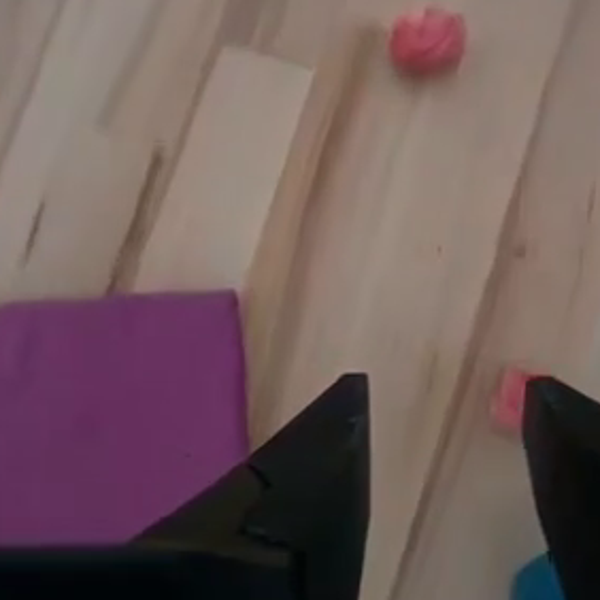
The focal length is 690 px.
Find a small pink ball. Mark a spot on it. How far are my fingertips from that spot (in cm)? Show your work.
Where the fingertips would meet: pixel (449, 414), depth ≈ 11.0 cm
Small pink ball: pixel (426, 32), depth ≈ 27.3 cm
Forward = object depth - fingertip depth = 27.3 - 11.0 = 16.3 cm
Right of the fingertips ≈ 0.6 cm
Down from the fingertips ≈ -12.2 cm
Total distance = √(forward² + right² + down²) = √(16.3² + 0.6² + (-12.2)²) = 20.4 cm
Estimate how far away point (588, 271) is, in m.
0.276
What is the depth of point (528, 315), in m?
0.275
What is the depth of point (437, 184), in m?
0.281
